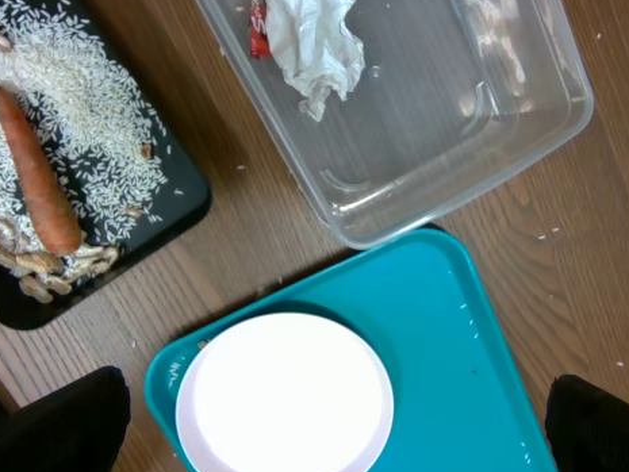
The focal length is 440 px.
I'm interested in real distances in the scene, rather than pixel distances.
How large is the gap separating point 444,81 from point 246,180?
0.181m

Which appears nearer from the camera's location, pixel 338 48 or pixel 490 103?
pixel 338 48

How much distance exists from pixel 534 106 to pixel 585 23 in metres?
0.080

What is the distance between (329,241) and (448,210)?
0.101 meters

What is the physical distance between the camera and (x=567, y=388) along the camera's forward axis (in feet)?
0.281

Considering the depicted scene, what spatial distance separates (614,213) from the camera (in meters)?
0.390

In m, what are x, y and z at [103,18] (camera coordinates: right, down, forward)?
(-0.155, -0.161, 0.331)

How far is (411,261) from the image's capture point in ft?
1.254

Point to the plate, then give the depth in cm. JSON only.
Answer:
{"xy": [286, 399], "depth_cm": 38.5}

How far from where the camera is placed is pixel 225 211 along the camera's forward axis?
363mm

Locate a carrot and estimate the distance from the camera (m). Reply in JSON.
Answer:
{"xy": [35, 169], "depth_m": 0.321}

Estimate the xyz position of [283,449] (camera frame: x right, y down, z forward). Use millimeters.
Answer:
(-27, 191, 393)

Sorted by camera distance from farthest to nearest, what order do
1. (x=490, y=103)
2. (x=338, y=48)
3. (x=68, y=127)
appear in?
(x=490, y=103), (x=68, y=127), (x=338, y=48)

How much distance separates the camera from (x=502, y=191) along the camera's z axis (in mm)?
380

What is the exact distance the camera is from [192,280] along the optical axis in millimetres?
371

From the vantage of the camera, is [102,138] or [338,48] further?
[102,138]

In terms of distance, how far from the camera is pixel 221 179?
0.358 metres

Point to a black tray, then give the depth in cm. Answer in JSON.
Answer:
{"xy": [164, 195], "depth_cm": 35.0}

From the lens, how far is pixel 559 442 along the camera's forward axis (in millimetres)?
88

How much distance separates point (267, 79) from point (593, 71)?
28.0 centimetres
